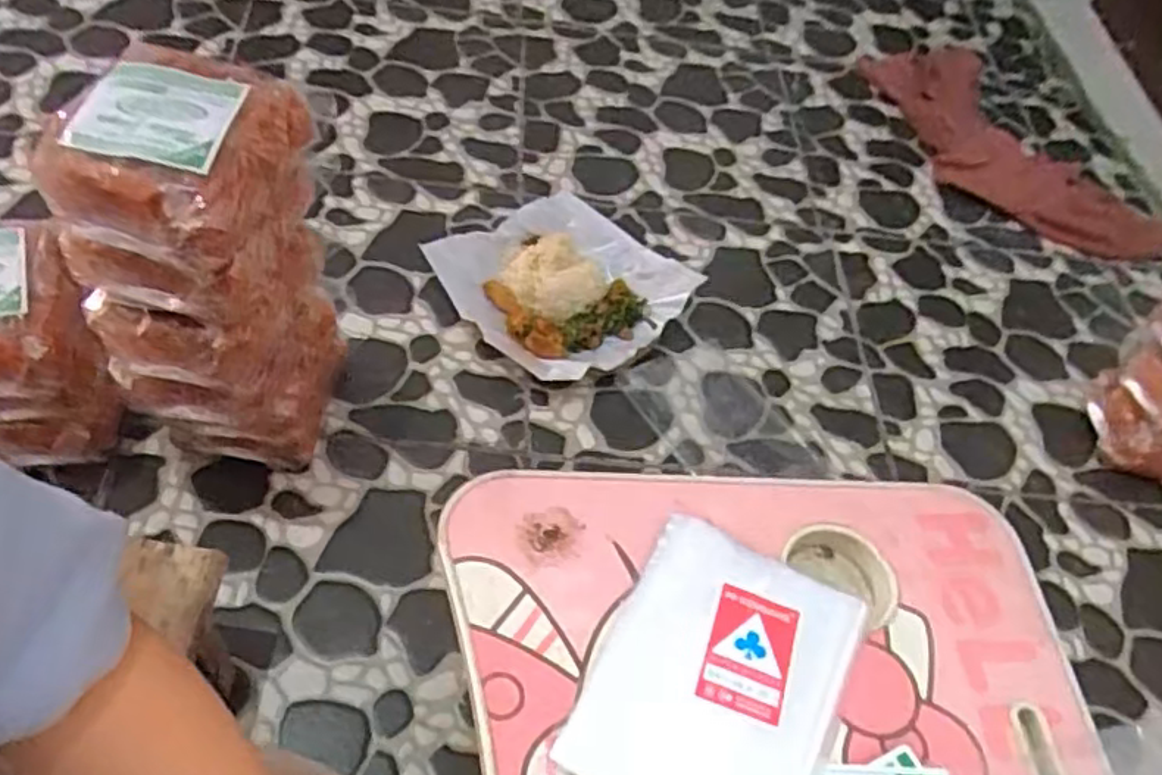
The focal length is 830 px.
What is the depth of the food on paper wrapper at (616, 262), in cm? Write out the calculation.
Edge pixels: (436, 239), (621, 367)
Real size ≈ 25.8 cm
Size in pixels = √((621 − 436)² + (367 − 239)²) = 225 px
Distance = focal length × real size ÷ size in pixels = 830 × 25.8 ÷ 225 = 95.2 cm
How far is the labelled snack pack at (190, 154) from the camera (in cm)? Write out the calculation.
Edge pixels: (32, 150), (312, 150)
Real size ≈ 18.4 cm
Size in pixels = 312 − 32 = 280 px
Distance = focal length × real size ÷ size in pixels = 830 × 18.4 ÷ 280 = 54.5 cm
